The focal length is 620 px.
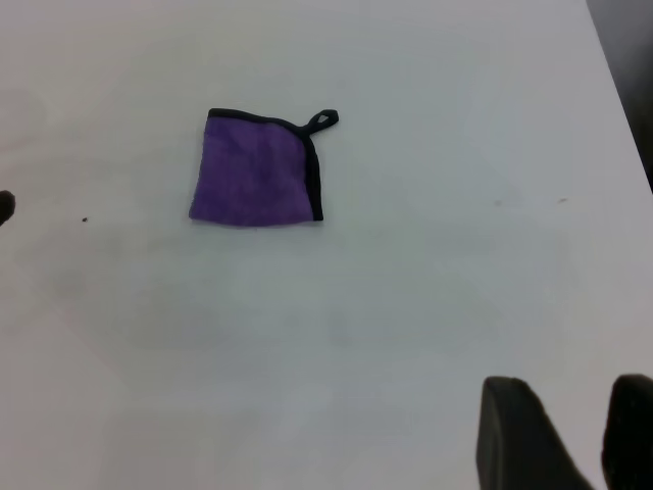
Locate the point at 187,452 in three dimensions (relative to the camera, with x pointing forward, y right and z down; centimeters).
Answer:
(45.5, -9.7, 14.8)

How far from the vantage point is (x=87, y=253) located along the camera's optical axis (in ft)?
1.78

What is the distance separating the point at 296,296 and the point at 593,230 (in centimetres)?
27.2

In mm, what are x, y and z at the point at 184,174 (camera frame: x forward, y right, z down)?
(586, -129, -72)

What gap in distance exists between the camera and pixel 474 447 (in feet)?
1.50

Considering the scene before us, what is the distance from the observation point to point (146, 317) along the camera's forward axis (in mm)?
510

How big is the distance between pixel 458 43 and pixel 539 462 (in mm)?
653

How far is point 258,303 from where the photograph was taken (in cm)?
51.7

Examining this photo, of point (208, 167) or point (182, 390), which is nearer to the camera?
point (182, 390)

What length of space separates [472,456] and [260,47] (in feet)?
1.53

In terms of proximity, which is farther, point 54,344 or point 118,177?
point 118,177

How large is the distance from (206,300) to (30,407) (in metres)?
0.15

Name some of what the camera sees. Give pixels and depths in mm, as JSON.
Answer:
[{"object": "purple rag", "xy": [257, 168], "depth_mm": 583}]

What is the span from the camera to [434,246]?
54.7 centimetres

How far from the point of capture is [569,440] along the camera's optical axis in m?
0.46

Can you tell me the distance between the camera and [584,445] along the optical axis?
0.46 m

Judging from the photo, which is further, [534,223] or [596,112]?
[596,112]

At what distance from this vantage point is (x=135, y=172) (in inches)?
23.12
